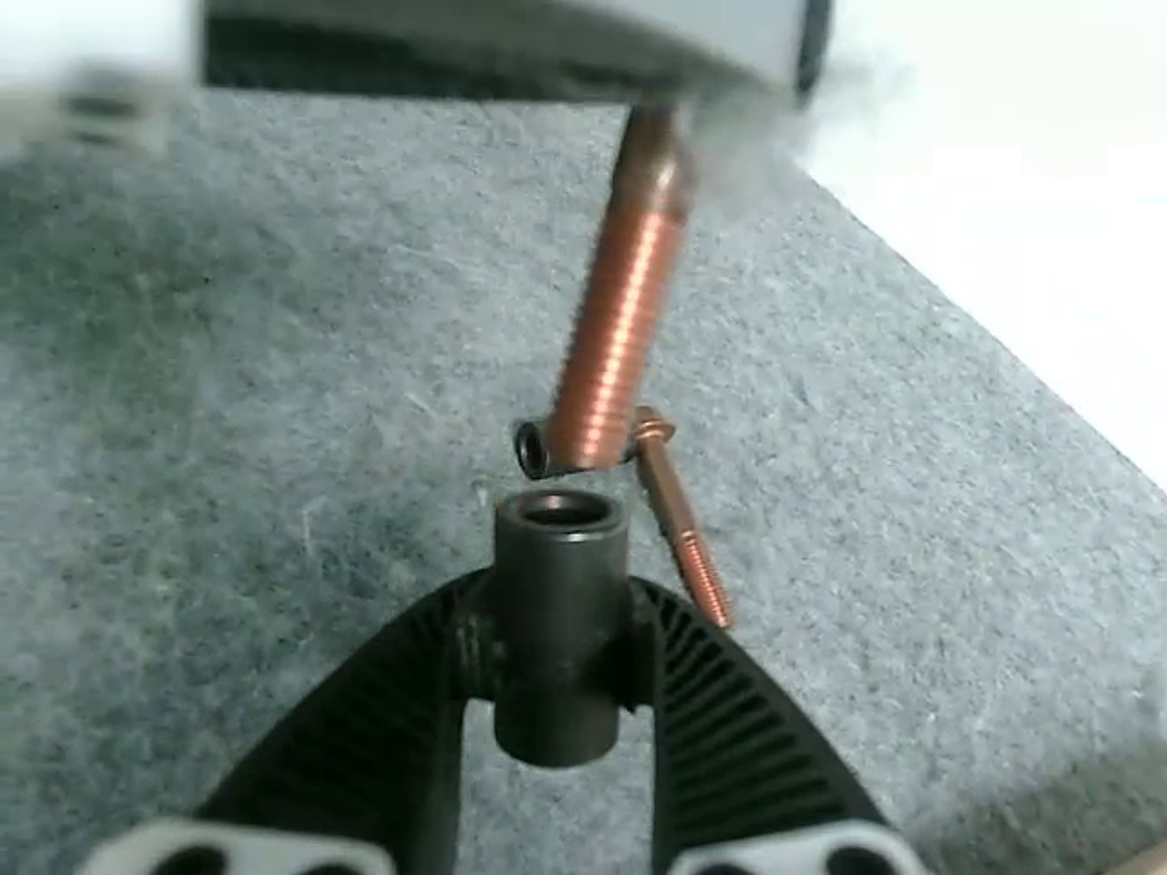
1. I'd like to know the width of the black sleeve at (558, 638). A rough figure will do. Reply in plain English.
That'd be about 1 inch.
